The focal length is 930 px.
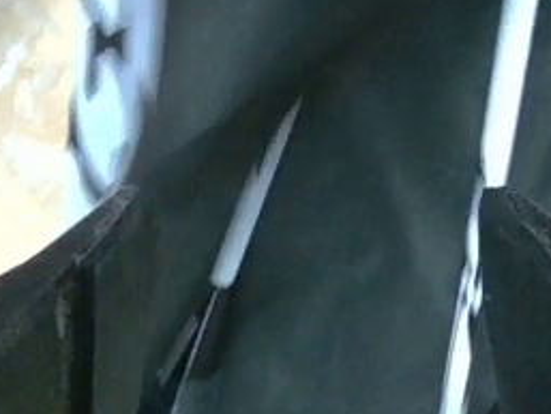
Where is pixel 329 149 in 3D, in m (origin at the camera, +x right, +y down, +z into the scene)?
(0.015, -0.016, 0.253)

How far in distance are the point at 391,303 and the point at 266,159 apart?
54 mm

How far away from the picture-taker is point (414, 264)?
0.841 ft

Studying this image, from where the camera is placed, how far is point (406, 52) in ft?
0.76

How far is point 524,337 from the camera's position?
0.11 m

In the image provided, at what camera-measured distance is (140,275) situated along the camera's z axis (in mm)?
132

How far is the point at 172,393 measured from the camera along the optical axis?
0.969 ft

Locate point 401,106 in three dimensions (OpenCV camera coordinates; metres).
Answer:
(0.033, -0.026, 0.240)

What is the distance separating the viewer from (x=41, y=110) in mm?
312

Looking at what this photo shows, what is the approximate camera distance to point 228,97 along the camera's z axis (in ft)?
0.64

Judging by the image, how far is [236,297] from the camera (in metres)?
0.28

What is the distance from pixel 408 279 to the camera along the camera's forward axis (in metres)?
0.26

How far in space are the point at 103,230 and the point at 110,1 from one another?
87 millimetres

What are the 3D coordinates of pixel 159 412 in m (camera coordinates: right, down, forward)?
(-0.035, 0.063, 0.299)
